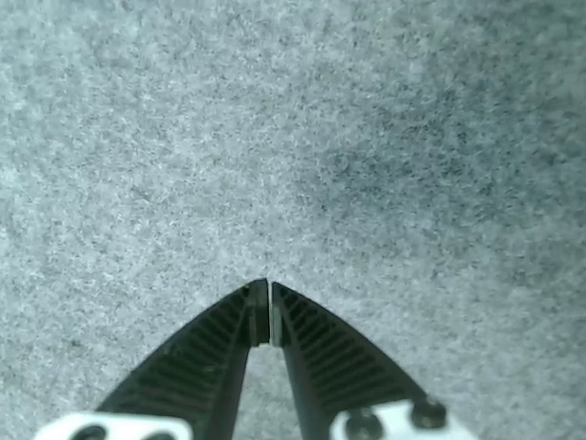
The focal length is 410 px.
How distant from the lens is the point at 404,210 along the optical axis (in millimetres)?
161

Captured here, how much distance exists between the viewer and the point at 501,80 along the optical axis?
14.6 cm

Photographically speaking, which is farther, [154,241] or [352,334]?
[154,241]

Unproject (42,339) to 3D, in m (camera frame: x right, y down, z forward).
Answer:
(-0.116, 0.055, 0.193)

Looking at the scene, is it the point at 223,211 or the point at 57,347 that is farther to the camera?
the point at 57,347

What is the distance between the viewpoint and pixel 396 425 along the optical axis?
7.3cm

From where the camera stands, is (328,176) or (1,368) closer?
(328,176)

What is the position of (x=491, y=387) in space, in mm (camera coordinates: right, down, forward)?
(87, 72, 180)

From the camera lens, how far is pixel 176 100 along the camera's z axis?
15.7 centimetres

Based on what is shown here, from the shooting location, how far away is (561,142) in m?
0.150

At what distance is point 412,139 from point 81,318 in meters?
0.162

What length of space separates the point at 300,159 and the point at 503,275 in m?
0.093

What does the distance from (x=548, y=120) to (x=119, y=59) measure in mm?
158

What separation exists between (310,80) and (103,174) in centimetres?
9.1

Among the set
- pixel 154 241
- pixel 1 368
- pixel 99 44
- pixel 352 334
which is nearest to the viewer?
pixel 352 334

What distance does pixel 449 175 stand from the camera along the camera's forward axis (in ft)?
0.513

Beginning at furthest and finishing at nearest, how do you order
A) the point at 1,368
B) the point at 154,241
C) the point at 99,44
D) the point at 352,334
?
the point at 1,368
the point at 154,241
the point at 99,44
the point at 352,334

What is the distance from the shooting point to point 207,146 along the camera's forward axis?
0.529 ft

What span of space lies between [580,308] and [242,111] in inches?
6.11

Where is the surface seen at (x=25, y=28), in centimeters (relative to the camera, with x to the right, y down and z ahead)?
(-10.0, -7.2, 15.5)

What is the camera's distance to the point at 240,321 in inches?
4.25

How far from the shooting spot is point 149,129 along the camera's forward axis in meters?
0.161

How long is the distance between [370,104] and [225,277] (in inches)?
3.59
